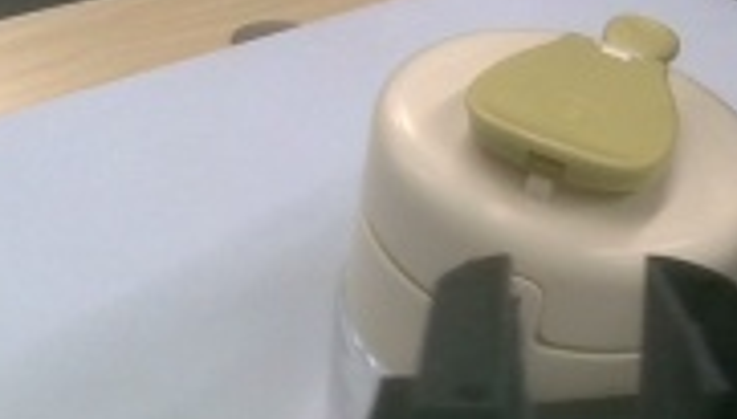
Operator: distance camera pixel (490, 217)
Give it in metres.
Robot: ~0.142 m
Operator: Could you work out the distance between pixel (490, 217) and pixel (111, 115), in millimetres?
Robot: ~246 mm
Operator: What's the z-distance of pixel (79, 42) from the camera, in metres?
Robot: ~0.439 m
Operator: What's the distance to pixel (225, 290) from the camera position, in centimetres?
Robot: ~28.6 cm
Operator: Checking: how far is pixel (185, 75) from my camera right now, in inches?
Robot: ~15.1 in
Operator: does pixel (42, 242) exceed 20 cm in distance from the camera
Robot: Yes
